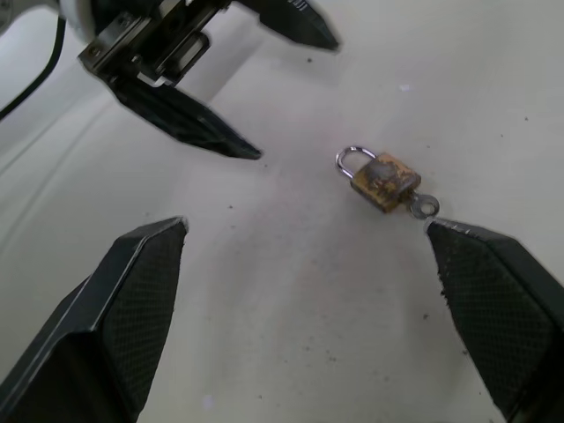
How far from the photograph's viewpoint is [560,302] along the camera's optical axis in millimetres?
60

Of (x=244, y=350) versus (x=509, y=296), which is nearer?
(x=509, y=296)

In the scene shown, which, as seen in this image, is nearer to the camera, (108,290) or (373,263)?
(108,290)

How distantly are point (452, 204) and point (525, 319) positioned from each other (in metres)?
0.079

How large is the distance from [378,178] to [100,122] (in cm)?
21.1

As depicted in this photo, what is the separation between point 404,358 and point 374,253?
4.2 cm

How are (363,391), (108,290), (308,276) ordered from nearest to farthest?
(108,290) → (363,391) → (308,276)

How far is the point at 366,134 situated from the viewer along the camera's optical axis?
167mm

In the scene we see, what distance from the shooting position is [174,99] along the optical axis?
0.521 ft

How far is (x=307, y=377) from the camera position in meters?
0.121

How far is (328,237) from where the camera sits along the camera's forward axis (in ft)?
0.486

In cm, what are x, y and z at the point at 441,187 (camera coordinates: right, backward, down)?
(6.7, -14.1, -1.0)

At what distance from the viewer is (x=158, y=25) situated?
154 millimetres

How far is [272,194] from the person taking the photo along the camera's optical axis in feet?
0.551

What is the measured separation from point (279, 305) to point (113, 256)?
82 millimetres

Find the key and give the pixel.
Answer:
(426, 206)

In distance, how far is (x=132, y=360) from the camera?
6.5cm

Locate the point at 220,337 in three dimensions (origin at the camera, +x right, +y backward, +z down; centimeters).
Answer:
(-2.3, -13.9, 5.1)
